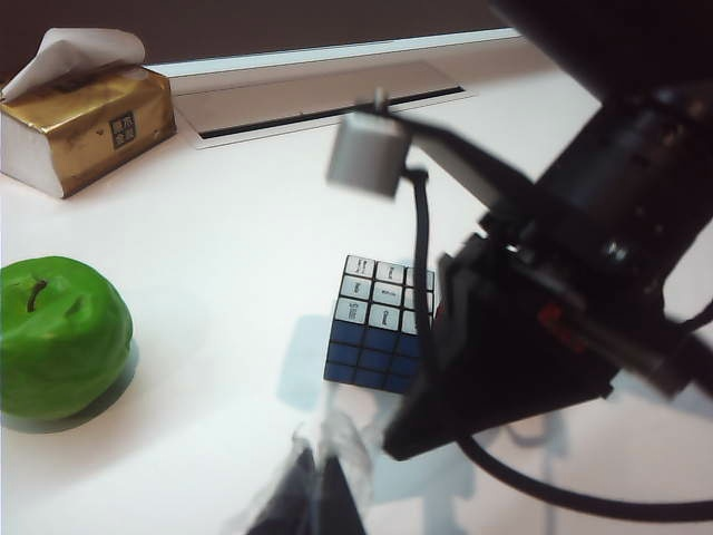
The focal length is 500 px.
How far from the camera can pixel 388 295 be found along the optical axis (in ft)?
0.97

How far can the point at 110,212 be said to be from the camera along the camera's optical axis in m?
0.40

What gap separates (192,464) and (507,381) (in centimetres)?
17.7

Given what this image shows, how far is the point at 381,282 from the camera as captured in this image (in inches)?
11.97

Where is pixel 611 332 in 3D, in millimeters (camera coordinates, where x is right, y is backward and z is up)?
(69, -143, -18)

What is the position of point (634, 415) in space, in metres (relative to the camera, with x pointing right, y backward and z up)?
(0.176, -0.334, -0.096)

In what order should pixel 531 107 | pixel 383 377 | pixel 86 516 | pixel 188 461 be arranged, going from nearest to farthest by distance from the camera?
pixel 86 516, pixel 188 461, pixel 383 377, pixel 531 107

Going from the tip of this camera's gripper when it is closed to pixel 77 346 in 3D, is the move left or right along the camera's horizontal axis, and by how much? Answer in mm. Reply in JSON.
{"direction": "left", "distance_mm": 126}

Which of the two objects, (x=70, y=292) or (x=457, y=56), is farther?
(x=457, y=56)

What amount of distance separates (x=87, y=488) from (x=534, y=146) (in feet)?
1.78

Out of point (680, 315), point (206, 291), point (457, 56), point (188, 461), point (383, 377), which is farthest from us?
point (457, 56)

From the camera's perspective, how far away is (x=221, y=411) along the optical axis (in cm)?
29.0

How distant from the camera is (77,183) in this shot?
1.317 ft

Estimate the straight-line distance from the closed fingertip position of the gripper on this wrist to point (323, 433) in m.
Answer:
0.20

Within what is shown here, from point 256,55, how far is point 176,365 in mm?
435

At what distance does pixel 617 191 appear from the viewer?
16.5 cm

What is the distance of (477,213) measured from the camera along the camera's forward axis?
1.562ft

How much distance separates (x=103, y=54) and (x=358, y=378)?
33.8 cm

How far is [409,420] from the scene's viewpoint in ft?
0.65

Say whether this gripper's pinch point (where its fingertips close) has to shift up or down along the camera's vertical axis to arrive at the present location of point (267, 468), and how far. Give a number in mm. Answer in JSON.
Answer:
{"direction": "down", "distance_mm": 68}

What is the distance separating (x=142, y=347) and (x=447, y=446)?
194 mm

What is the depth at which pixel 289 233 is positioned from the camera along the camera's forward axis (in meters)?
0.41

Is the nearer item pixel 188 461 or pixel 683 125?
pixel 683 125

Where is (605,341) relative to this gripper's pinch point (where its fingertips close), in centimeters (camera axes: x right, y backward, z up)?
(7.7, -4.8, 1.7)

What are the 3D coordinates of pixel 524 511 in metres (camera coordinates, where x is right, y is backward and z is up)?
(0.086, -0.275, -0.131)

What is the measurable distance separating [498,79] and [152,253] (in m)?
0.56
